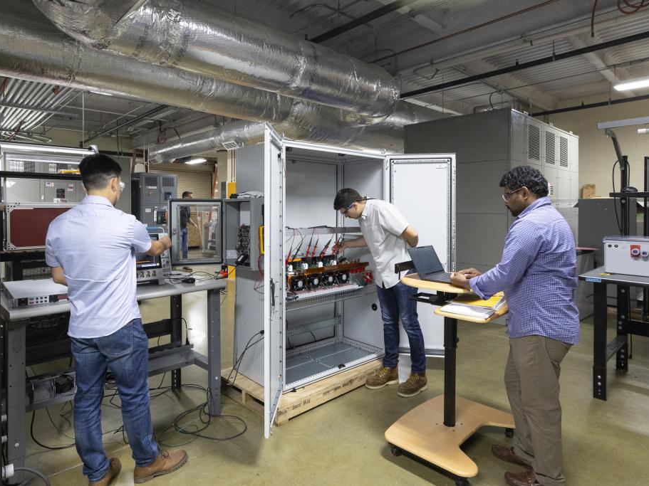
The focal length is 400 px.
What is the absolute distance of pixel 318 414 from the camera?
2.65 metres

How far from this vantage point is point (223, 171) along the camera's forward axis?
10260 mm

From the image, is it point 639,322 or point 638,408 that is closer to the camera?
point 638,408

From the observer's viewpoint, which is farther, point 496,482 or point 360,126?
point 360,126

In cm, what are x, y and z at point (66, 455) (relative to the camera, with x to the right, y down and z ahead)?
(-145, 119, 222)

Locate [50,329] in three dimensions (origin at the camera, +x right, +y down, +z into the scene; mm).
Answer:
(-2059, 648, 2969)

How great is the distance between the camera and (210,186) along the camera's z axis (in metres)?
12.7

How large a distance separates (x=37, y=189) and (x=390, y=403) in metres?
5.67

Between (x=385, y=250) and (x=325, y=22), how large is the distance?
255 cm

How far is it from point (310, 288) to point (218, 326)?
789 mm

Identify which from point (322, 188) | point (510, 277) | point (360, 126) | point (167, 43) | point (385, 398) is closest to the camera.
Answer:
point (510, 277)

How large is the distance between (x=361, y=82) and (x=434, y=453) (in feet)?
9.47

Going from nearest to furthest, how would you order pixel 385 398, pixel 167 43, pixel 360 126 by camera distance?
pixel 167 43 < pixel 385 398 < pixel 360 126

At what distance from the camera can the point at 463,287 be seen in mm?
1940

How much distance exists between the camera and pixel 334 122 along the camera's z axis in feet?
15.2

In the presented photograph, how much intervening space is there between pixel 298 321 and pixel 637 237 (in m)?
2.68

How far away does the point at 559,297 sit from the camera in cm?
176

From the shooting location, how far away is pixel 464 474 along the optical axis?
74.8 inches

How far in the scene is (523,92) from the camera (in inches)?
269

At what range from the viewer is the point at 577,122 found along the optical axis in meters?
7.53

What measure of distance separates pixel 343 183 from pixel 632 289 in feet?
13.5

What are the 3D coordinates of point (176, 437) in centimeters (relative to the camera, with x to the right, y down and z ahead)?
(-89, 117, 239)
